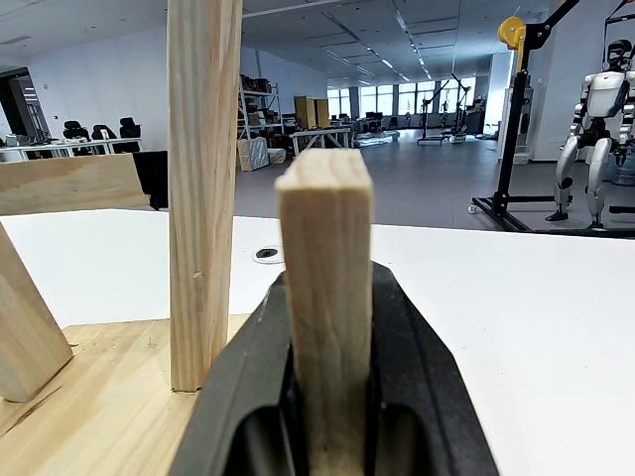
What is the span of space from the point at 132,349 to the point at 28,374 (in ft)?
0.15

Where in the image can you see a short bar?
(326, 297)

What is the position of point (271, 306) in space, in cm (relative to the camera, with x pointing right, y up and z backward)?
(-1.4, -1.3, -7.0)

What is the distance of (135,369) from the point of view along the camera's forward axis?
6.03 inches

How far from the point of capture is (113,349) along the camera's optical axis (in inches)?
6.72

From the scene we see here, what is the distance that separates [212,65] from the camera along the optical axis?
100 mm

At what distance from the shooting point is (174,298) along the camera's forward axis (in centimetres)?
12.6

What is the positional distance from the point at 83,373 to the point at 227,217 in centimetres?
11.5

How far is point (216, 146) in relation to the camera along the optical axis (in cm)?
11.0

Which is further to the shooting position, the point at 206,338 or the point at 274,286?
the point at 206,338

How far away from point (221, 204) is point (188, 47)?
5.3 centimetres

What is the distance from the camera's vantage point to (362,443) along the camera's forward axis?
0.07 m

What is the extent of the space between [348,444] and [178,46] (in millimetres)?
122

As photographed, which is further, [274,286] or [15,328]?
[15,328]

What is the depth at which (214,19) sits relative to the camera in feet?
0.32

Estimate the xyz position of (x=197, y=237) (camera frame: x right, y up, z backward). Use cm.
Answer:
(-5.1, 0.6, -11.7)

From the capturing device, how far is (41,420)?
131mm

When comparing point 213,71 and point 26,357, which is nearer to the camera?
point 213,71
